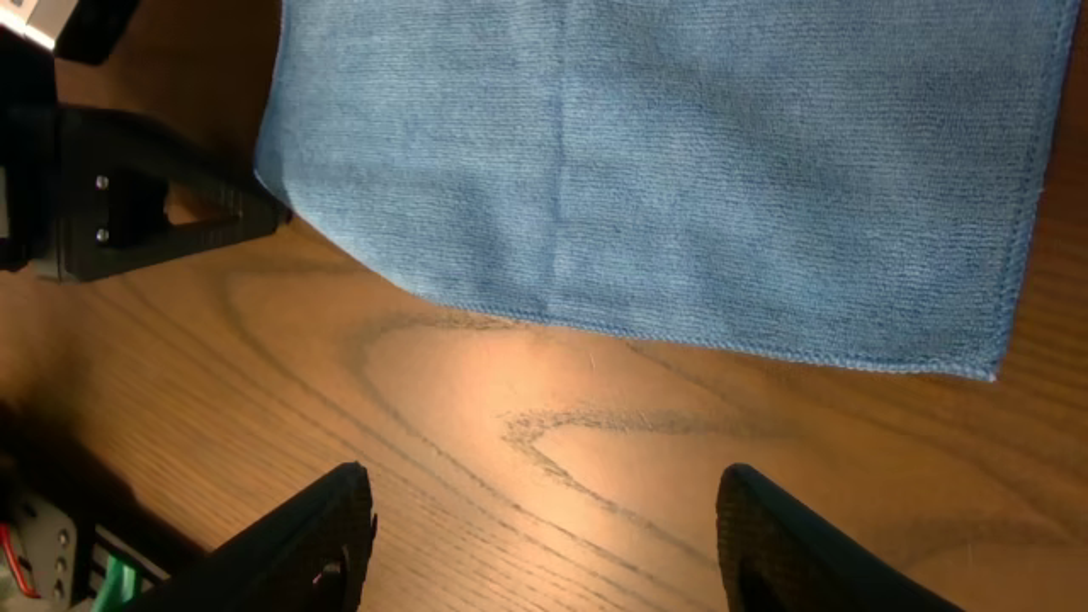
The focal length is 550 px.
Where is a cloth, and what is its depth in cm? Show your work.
Position in the image: (711, 172)
Endpoints: (262, 133), (1039, 190)
Apparent size = sqrt((1039 - 262)^2 + (190 - 133)^2) = 779 px
Actual size: about 30.1 cm
Distance from the camera = focal length * actual size / apparent size = 550 * 30.1 / 779 = 21.3 cm
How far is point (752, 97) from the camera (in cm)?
19.0
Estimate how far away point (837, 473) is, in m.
0.19
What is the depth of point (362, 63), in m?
0.25
